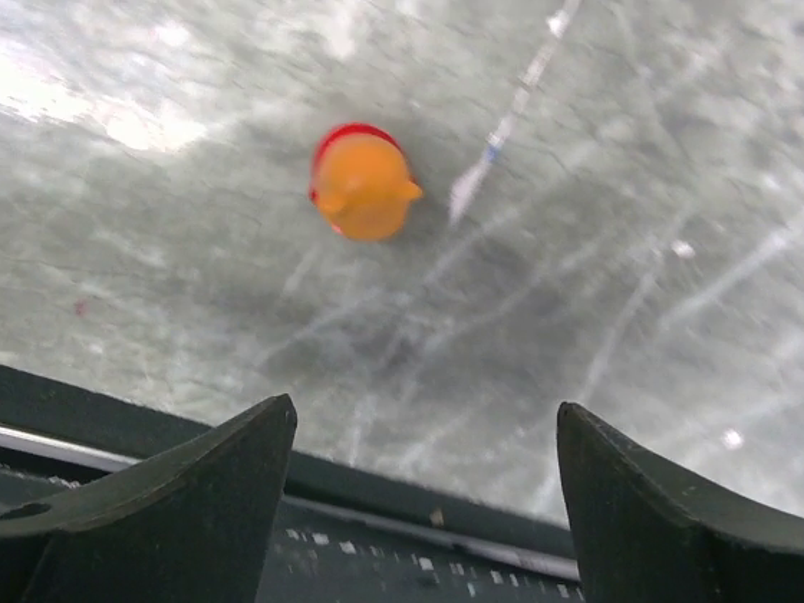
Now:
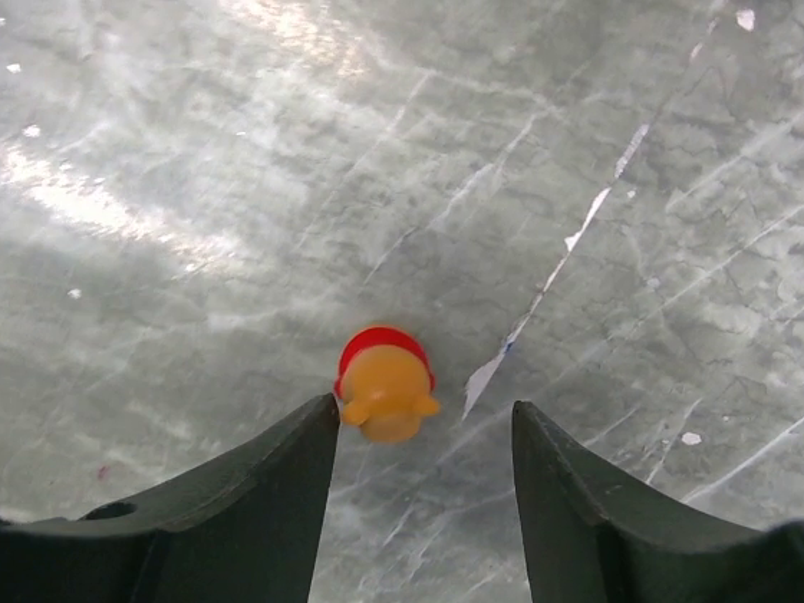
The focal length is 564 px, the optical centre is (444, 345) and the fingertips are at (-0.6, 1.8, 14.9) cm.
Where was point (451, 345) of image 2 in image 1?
[431, 150]
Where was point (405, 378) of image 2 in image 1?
[384, 165]
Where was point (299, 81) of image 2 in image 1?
out of view
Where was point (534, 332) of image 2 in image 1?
[519, 133]
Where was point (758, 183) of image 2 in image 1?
out of view
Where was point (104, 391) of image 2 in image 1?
[64, 217]
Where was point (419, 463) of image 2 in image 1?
[406, 283]
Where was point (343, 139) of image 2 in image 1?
out of view
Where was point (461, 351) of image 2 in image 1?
[442, 157]
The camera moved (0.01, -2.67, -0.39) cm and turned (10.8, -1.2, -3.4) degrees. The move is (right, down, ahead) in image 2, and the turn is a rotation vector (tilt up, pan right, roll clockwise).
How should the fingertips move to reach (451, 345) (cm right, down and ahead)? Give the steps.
Match in image 1: (431, 150)
Lens distortion: small
With the camera's turn undone = (431, 150) rotated by (-10.8, 1.2, 3.4) degrees = (451, 263)
Shift in y = 263 - 345 = -82 px
Pixels from centre = 263 - 345 = -82 px
Depth = (focal length * move down - pixels from centre * move ahead) / shift = (564 * (-2.67) - (-82) * (-0.39)) / (-82) = (-1505.88 - 31.98) / (-82) = -1537.86 / (-82) = 18.8 cm
Right of the camera = (x - centre x) * depth / focal length = (451 - 444) * 18.8 / 564 = 0.2 cm
Down from the camera = (y - centre y) * depth / focal length = (345 - 345) * 18.8 / 564 = 0.0 cm
Offset = (right, down, depth) - fingertips = (0.2, 0.0, 18.8) - (-0.6, 1.8, 14.9) = (0.8, -1.8, 3.9) cm
Would closing now pinch that exact spot? no
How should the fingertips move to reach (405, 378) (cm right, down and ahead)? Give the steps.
Match in image 1: (384, 165)
Lens distortion: small
With the camera's turn undone = (384, 165) rotated by (-10.8, 1.2, 3.4) degrees = (405, 274)
Shift in y = 274 - 378 = -104 px
Pixels from centre = 274 - 345 = -71 px
Depth = (focal length * move down - pixels from centre * move ahead) / shift = (564 * (-2.67) - (-71) * (-0.39)) / (-104) = (-1505.88 - 27.69) / (-104) = -1533.57 / (-104) = 14.7 cm
Right of the camera = (x - centre x) * depth / focal length = (405 - 444) * 14.7 / 564 = -1.0 cm
Down from the camera = (y - centre y) * depth / focal length = (378 - 345) * 14.7 / 564 = 0.9 cm
Offset = (right, down, depth) - fingertips = (-1.0, 0.9, 14.7) - (-0.6, 1.8, 14.9) = (-0.4, -0.9, -0.2) cm
Would closing now pinch that exact spot? maybe
